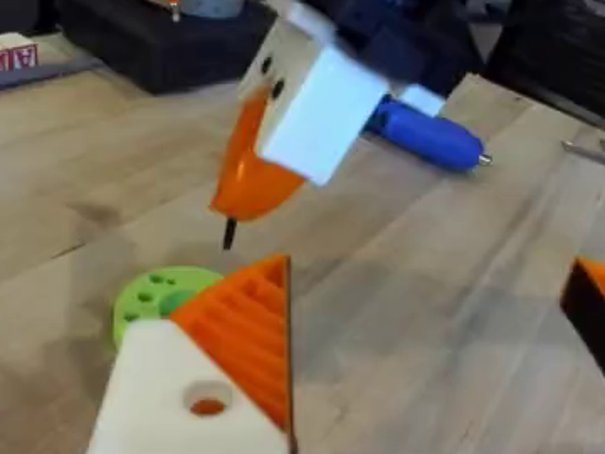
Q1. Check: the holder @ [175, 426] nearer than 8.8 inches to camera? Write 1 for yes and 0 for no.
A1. 1

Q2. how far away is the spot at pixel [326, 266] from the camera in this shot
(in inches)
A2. 18.5

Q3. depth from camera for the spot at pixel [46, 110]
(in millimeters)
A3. 561

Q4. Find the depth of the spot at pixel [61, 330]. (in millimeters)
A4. 355

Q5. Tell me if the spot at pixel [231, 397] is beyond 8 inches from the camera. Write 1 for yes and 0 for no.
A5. 0

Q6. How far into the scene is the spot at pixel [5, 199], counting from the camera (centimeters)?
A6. 44.2

